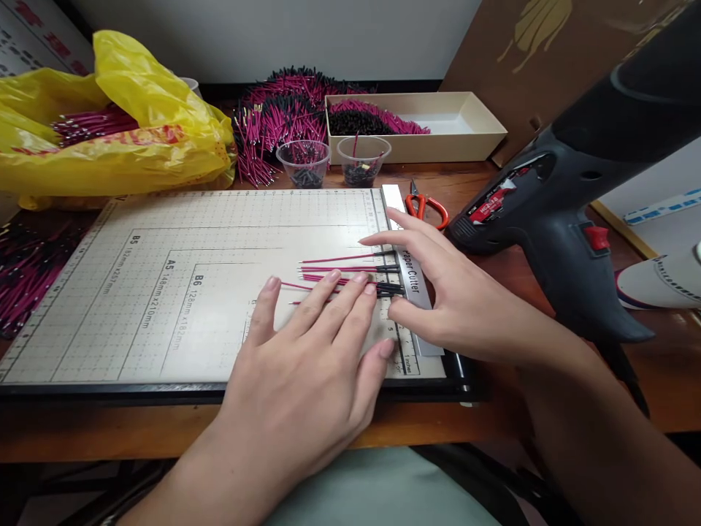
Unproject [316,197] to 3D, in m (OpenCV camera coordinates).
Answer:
(-0.037, -0.094, 0.248)

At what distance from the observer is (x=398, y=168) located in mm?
352

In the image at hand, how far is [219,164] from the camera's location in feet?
0.792

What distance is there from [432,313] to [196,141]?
280 millimetres

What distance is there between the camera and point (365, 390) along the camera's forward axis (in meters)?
0.132

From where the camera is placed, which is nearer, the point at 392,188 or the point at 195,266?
the point at 195,266

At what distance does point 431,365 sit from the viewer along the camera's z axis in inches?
6.56

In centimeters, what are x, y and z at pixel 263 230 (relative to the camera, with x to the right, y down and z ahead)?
(-8.6, -4.3, 22.0)

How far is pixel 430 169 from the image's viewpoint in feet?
1.169

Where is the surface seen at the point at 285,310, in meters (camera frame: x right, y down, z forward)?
(-0.052, 0.051, 0.179)

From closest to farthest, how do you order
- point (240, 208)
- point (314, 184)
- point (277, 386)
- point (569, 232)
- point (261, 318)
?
point (277, 386) < point (261, 318) < point (569, 232) < point (240, 208) < point (314, 184)

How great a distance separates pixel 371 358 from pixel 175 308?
16.3 centimetres

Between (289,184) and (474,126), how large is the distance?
325mm

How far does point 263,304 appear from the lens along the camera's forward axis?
144 millimetres

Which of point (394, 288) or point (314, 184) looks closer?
point (394, 288)

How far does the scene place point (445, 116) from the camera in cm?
43.2

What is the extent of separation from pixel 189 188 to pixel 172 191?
0.036 m

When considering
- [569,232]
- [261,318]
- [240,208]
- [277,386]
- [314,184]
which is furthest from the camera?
[314,184]

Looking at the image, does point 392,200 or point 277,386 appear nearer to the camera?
point 277,386

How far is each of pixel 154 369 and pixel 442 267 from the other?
0.221 m

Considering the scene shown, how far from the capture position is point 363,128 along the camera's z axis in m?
0.338

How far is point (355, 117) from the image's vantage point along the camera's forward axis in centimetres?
33.0

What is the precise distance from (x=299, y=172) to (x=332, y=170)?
0.066 metres
